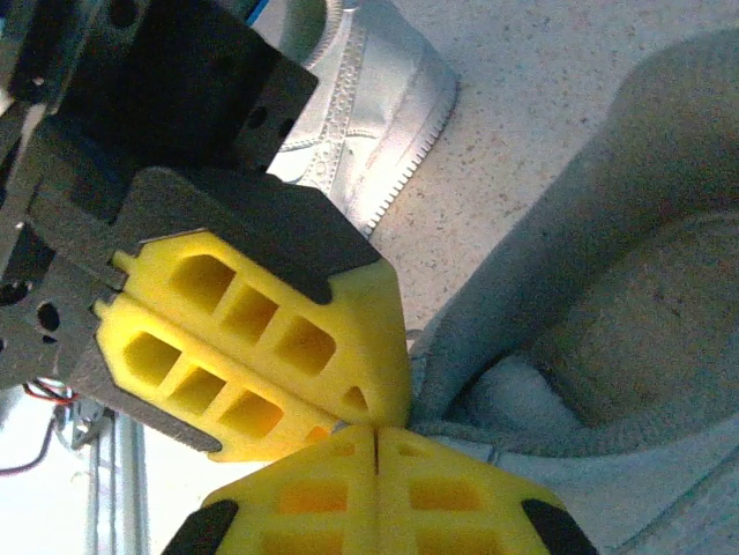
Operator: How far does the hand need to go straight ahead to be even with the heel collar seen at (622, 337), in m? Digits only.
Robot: 0.063
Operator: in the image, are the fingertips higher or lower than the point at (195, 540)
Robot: higher
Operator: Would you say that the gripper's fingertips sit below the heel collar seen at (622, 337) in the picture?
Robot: yes
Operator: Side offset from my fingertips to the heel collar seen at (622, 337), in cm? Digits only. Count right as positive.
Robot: +8.5
